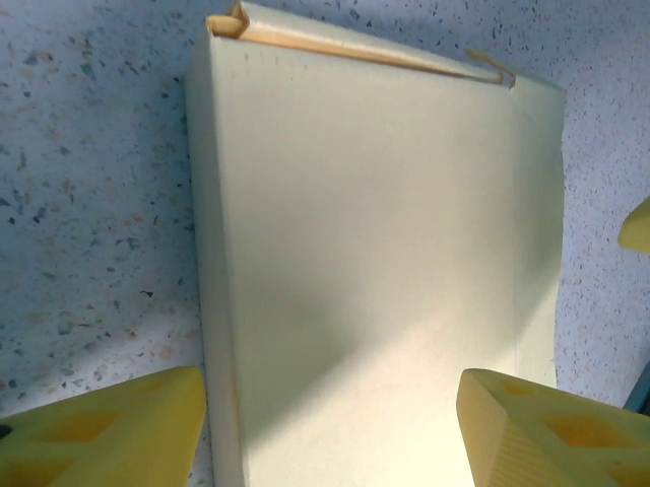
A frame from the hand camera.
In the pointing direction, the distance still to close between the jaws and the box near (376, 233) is 1 inch.
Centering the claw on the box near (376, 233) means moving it 0 inches right and 1 inch up.
